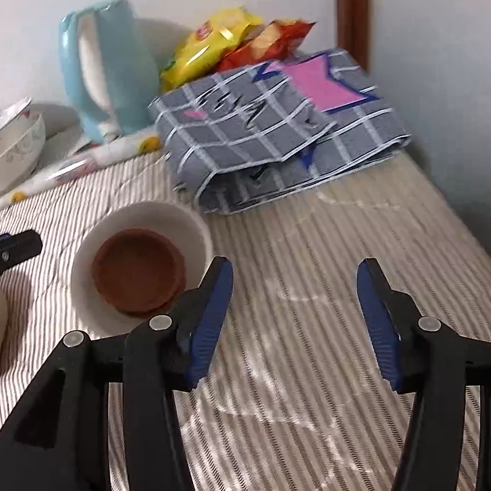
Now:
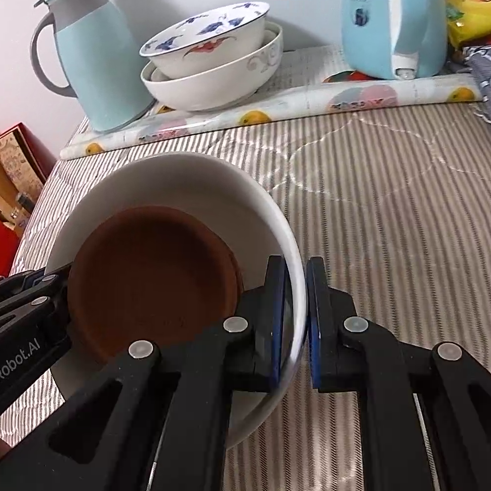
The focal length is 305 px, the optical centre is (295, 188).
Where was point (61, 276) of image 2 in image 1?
on the gripper
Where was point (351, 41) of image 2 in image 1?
[80, 117]
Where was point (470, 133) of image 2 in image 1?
[150, 177]
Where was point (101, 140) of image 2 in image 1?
out of view
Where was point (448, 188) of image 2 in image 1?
hidden
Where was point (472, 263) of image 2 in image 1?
hidden
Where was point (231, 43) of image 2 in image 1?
out of view
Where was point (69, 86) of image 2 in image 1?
out of view
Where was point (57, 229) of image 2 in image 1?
out of view
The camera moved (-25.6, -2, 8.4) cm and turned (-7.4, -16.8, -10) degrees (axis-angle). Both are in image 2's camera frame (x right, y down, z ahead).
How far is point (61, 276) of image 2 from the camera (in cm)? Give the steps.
Same point in image 1: it moves with the camera, so can't triangulate
Estimated depth ≈ 9.7 cm
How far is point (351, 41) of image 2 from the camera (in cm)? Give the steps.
Same point in image 1: (80, 117)
Lens distortion: too large to triangulate
Estimated depth ≈ 35.5 cm
